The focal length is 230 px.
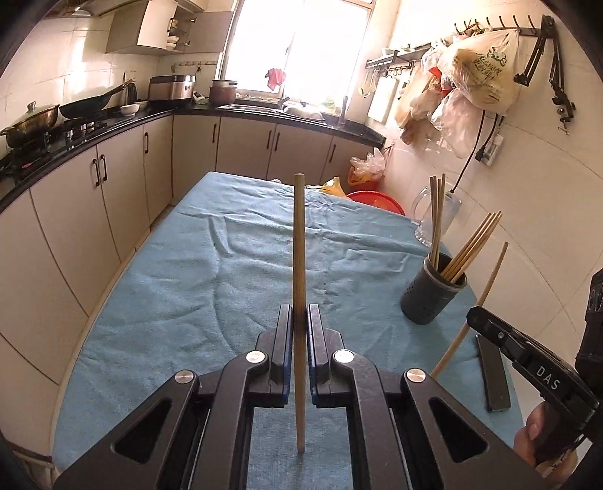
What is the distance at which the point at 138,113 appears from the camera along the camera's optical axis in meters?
0.984

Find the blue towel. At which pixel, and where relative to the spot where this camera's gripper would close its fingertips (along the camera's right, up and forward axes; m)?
[188, 282], offset (-0.155, -0.010, 0.167)

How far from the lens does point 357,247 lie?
46.7 cm

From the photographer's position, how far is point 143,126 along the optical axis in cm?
91.4

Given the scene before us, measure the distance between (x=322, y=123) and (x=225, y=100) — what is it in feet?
2.627

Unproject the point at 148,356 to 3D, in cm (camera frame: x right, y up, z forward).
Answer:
(-17.0, -11.8, 20.0)

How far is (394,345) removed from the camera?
0.974 feet

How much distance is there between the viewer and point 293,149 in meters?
1.409

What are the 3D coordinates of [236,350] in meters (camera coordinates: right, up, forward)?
(-0.072, -0.115, 0.243)

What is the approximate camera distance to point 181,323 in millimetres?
247

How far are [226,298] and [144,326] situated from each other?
0.118 m

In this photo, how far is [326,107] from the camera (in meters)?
1.707

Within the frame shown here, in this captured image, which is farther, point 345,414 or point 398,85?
point 398,85

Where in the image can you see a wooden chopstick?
(297, 245)

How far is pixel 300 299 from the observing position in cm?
11.6

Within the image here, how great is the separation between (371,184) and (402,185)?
0.844ft

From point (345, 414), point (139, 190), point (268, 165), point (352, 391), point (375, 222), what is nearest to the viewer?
point (352, 391)

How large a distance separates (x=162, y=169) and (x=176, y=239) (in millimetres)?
1314

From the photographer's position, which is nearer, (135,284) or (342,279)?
(135,284)
